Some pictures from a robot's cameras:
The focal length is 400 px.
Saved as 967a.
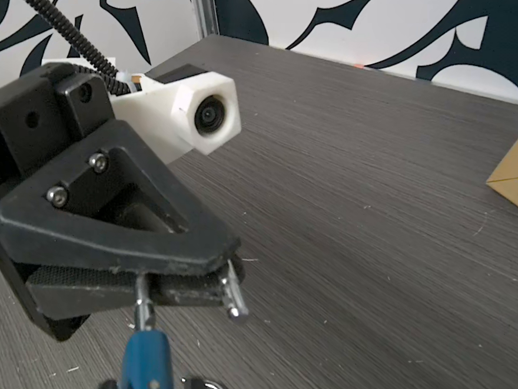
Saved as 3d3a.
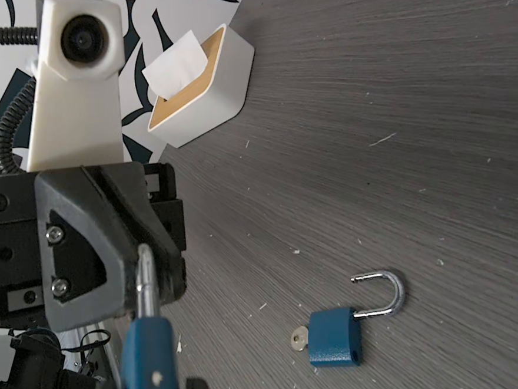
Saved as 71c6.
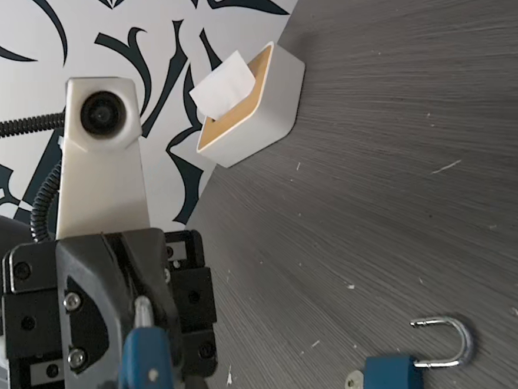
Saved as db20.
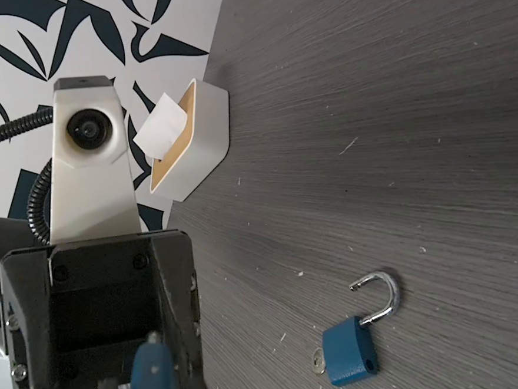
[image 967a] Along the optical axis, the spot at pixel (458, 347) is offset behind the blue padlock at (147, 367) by 0.227 meters.
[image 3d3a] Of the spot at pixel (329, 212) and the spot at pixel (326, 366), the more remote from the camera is the spot at pixel (329, 212).
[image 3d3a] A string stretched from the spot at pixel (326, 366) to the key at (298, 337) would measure 0.031 meters.
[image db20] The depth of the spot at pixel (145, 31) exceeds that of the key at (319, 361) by 0.413 meters.
